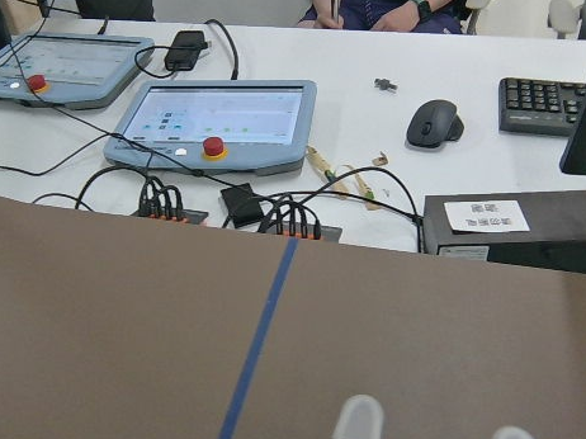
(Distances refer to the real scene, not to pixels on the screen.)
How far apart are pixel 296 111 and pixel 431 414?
0.55 m

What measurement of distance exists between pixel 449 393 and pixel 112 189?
55.8 centimetres

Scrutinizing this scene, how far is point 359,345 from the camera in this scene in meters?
0.48

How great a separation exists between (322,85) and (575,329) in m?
0.62

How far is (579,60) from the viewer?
1007 millimetres

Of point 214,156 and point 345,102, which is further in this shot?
point 345,102

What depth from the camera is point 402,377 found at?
461 mm

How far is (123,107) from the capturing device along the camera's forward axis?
38.70 inches

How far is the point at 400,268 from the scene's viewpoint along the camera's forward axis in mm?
544

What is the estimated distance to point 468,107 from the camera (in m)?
0.92

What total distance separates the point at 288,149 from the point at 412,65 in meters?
0.35

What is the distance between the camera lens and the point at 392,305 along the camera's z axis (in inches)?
20.19

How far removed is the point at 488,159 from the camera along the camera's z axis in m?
0.82

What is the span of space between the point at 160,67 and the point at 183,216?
0.45 metres

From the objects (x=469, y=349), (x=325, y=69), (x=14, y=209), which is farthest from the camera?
(x=325, y=69)

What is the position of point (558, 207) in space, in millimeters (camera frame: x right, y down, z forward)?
(288, -13, 643)

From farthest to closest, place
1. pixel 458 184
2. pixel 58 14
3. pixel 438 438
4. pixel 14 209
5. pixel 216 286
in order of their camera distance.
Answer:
pixel 58 14 > pixel 458 184 > pixel 14 209 > pixel 216 286 > pixel 438 438

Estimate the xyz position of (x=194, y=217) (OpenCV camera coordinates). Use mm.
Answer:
(-123, -2, 734)

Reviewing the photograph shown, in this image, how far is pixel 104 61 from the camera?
3.458 ft

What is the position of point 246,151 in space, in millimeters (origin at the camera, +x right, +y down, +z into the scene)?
(-65, -95, 816)

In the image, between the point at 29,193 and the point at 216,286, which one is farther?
the point at 29,193

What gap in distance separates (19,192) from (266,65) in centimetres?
47.7
